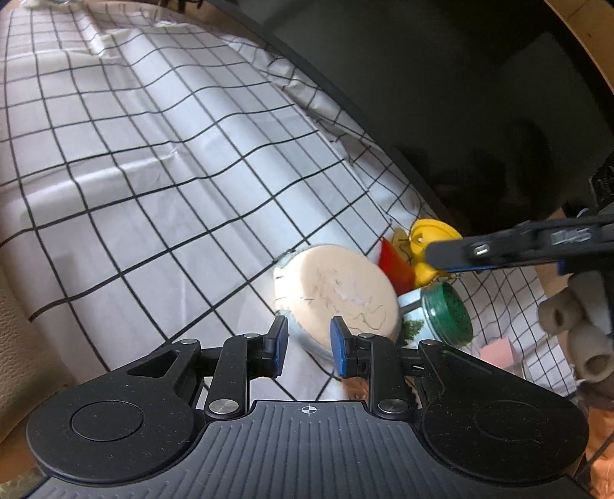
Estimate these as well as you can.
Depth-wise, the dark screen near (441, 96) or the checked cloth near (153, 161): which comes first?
The checked cloth.
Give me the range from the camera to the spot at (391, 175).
Around 45.8 cm.
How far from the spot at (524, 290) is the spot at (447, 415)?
Around 61.9 cm.
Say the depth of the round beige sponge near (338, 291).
Around 20.0 cm.
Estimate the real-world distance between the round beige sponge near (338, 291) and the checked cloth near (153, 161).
Around 17.4 cm.
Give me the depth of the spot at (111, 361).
Around 11.0 cm.
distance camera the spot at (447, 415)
Around 5.3 cm.
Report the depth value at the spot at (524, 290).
Around 48.9 cm.
